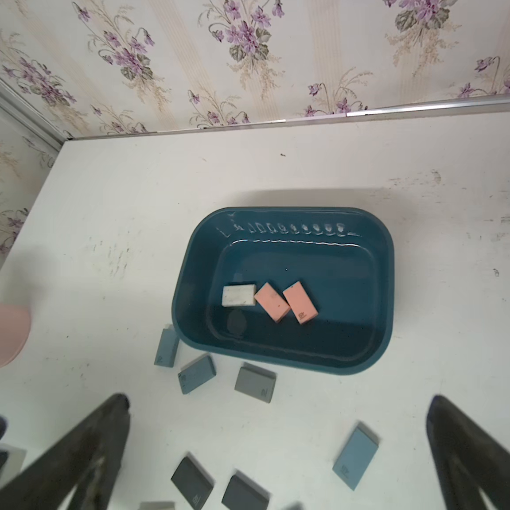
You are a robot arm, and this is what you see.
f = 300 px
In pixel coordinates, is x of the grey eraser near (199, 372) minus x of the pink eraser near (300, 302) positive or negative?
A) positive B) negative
B

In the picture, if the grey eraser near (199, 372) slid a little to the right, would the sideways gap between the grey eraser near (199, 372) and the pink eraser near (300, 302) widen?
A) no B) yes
A

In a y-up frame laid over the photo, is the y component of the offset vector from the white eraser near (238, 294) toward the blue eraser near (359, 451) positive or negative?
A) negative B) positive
A

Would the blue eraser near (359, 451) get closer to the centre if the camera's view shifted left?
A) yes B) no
B

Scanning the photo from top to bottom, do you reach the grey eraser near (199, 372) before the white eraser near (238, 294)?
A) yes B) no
B

